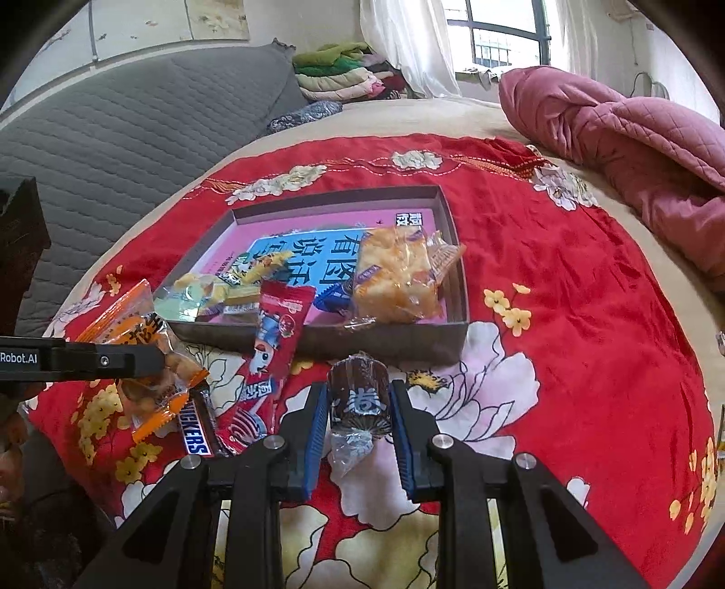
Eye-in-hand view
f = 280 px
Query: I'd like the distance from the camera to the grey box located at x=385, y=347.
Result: 18.2 cm
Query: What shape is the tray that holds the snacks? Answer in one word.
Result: Rectangular
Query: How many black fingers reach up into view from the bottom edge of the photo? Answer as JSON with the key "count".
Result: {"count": 2}
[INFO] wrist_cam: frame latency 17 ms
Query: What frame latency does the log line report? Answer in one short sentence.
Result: The frame latency is 17 ms.
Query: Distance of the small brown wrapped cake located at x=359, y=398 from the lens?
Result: 10.1 cm
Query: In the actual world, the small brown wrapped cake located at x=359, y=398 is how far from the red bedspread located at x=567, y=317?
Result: 20.3 cm
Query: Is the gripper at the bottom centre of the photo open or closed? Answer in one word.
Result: Open
